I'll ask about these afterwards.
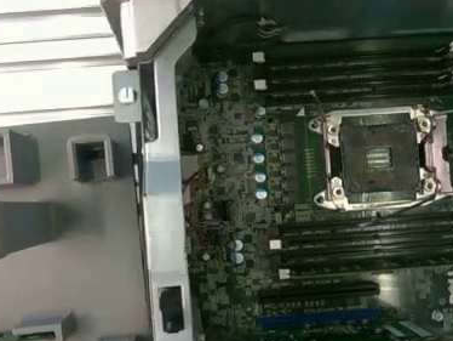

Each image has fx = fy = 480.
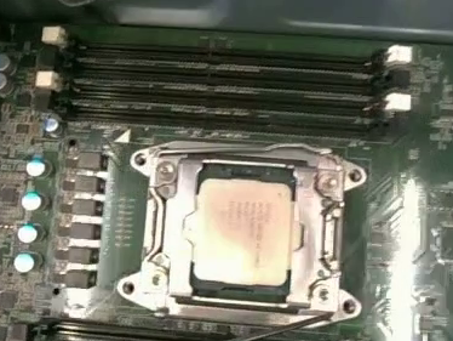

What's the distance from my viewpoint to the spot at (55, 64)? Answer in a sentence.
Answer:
The spot at (55, 64) has a depth from the camera of 0.205 m.
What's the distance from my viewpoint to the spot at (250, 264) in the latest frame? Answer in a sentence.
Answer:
The spot at (250, 264) in the latest frame sits 0.202 m from the camera.
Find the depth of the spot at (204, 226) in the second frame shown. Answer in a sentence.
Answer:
The spot at (204, 226) in the second frame shown sits 0.204 m from the camera.
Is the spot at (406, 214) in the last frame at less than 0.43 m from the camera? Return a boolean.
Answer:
true
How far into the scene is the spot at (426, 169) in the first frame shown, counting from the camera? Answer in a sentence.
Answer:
The z-distance from the camera to the spot at (426, 169) in the first frame shown is 0.368 m.
